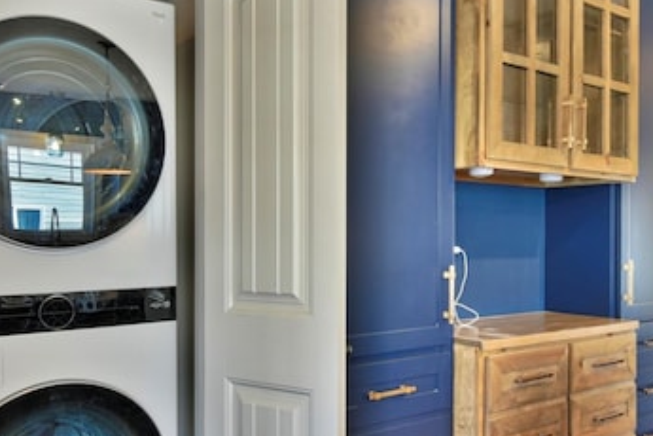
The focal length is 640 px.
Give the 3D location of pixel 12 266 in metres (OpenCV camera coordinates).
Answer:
(-0.73, 0.11, 1.47)

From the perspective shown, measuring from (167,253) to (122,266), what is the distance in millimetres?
130

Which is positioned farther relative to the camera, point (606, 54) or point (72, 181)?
point (606, 54)

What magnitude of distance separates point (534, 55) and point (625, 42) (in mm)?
607

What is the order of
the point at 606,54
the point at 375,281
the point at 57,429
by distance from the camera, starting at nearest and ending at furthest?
the point at 57,429 → the point at 375,281 → the point at 606,54

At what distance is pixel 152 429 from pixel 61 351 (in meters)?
0.31

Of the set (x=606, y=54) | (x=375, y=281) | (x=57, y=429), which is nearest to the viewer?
(x=57, y=429)

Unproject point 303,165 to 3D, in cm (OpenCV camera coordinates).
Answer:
(-6, -13, 157)

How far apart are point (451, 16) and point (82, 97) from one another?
1.11 meters

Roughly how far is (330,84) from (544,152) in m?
0.96

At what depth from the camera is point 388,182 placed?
1.82m

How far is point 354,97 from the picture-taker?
1764 mm

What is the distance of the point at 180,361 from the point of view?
6.70 ft

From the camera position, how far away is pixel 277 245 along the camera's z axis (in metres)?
1.61

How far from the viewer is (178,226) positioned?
2054 mm

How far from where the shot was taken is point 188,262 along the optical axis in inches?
82.3

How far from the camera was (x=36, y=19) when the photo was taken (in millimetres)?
1533

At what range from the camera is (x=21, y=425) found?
4.81 ft

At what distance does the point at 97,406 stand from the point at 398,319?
0.84 metres

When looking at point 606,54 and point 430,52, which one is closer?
point 430,52

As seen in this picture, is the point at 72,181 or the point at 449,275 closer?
the point at 72,181

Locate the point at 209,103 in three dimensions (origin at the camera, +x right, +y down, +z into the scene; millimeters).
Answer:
(-318, -308, 1748)

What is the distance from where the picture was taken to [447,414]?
1925 millimetres
